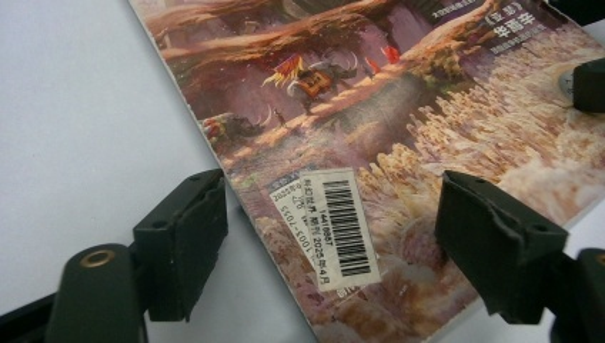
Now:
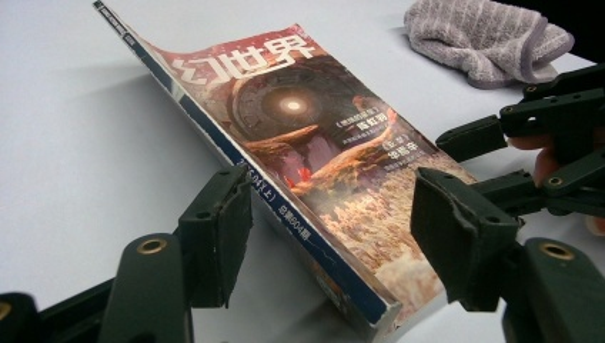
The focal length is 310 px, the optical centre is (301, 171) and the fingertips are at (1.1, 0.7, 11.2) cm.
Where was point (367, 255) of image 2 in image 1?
[486, 158]
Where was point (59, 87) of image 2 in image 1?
out of view
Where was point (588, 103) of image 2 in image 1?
out of view
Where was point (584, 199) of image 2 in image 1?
out of view
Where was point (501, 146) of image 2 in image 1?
out of view
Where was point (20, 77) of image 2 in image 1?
out of view
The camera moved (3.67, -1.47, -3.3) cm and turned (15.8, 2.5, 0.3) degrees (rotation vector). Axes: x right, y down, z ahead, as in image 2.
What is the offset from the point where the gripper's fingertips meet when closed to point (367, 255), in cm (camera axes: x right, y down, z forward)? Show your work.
Match in image 1: (486, 158)
Lens distortion: small
With the camera's turn undone = (486, 158) rotated by (-15.8, -2.5, -0.3) degrees = (473, 243)
Shift in x = 473 - 367 = 106 px
Pixels from centre = 473 - 301 = 172 px
Depth = (focal length × move right - pixels from centre × move ahead) / shift = (310 × 3.67 - 172 × (-3.3)) / 106 = (1137.7 - (-567.6)) / 106 = 1705.3 / 106 = 16.1 cm
Right of the camera = (x - centre x) × depth / focal length = (367 - 301) × 16.1 / 310 = 3.4 cm
Down from the camera = (y - centre y) × depth / focal length = (255 - 171) × 16.1 / 310 = 4.4 cm
From the fingertips = (right, down, depth) - fingertips = (3.4, 4.4, 16.1) - (1.1, 0.7, 11.2) = (2.3, 3.7, 4.9) cm
Between the fingers? no
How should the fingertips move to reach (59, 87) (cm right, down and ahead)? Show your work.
Match in image 1: out of view, so can't triangulate
Depth by eye ≈ 22.3 cm
Right of the camera ≈ -17.6 cm
Down from the camera ≈ -6.1 cm
From the fingertips = (right, down, depth) - fingertips = (-17.6, -6.1, 22.3) - (1.1, 0.7, 11.2) = (-18.7, -6.8, 11.1) cm
Between the fingers? no
